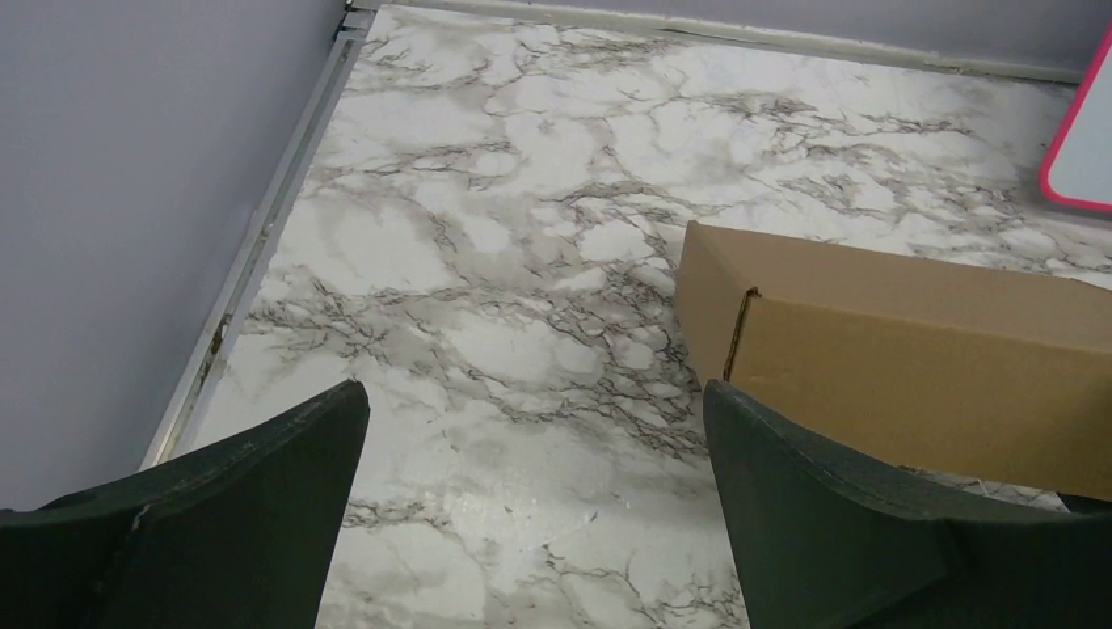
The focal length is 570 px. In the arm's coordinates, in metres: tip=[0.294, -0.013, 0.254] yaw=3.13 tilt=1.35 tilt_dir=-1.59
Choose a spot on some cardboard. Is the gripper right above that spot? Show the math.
Cardboard: pixel (870, 340)
Going straight down, the gripper lands at: (539, 525)
Gap right in the image ~ 0.128 m
Gap up in the image ~ 0.040 m
Image right, in the arm's axes = (cos(yaw), sin(yaw)) = (cos(3.13), sin(3.13)) = (-1.000, 0.012)
Image up, in the arm's axes = (-sin(yaw), cos(yaw)) = (-0.012, -1.000)
Move = gap right * image right + gap up * image up = 0.128 * (-1.000, 0.012) + 0.040 * (-0.012, -1.000) = (-0.128, -0.038) m
Target = tip + move = (0.294, -0.013) + (-0.128, -0.038) = (0.166, -0.051) m
Length of the move = sqrt((-0.128)**2 + (-0.038)**2) = 0.134 m
Lined up (within 0.02 m)? 0.134 >= 0.02, so no
